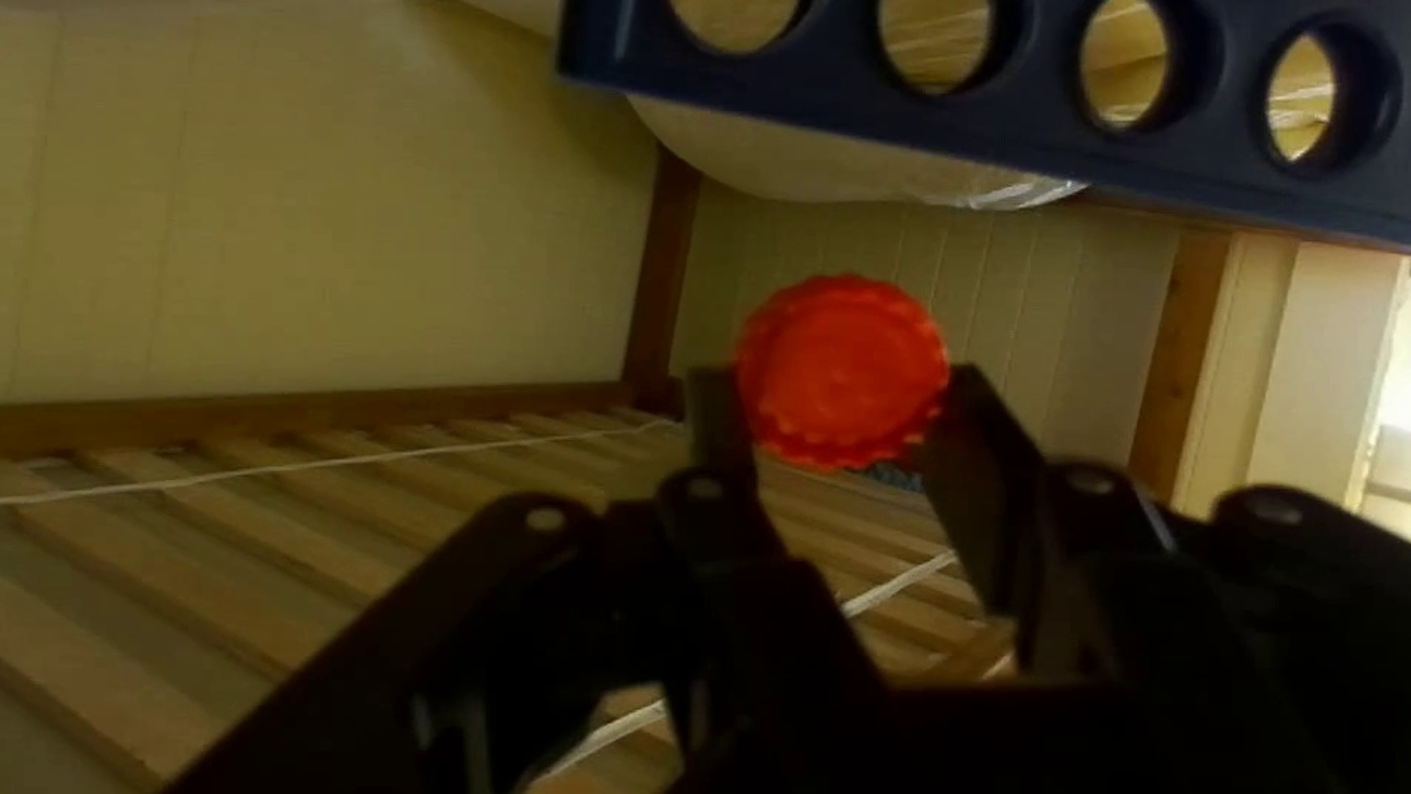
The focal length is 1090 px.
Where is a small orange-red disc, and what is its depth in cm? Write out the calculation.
Position in the image: (840, 342)
Opposite edges: (742, 395), (944, 347)
Apparent span = sqrt((944 - 742)^2 + (395 - 347)^2) = 208 px
True span ≈ 3.0 cm
Depth = focal length * true span / apparent span = 1090 * 3.0 / 208 = 15.7 cm
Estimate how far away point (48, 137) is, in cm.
126.7
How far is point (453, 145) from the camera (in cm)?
175.3
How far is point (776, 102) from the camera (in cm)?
16.9
